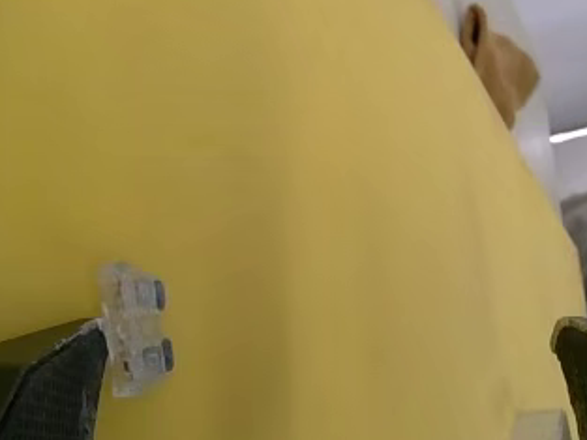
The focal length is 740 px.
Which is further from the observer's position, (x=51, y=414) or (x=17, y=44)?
(x=17, y=44)

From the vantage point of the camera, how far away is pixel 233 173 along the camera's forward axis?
0.520 ft

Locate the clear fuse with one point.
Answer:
(135,330)

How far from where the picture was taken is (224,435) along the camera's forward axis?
129 millimetres

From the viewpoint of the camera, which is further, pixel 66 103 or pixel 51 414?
pixel 66 103

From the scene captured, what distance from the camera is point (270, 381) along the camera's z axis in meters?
0.150

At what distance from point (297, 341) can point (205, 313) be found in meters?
0.037

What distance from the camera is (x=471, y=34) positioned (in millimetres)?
530

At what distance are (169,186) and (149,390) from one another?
0.039 m

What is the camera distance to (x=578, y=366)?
0.099m

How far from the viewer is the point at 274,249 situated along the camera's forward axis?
167 millimetres

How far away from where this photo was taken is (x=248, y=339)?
0.146m

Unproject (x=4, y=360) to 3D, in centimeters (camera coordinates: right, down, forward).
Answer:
(-3.1, 1.5, 7.6)

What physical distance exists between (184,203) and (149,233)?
14mm

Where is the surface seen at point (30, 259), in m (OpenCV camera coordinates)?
(-0.036, 0.005, 0.100)

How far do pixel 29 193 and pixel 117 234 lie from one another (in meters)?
0.018

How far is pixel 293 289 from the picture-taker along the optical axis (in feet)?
0.559
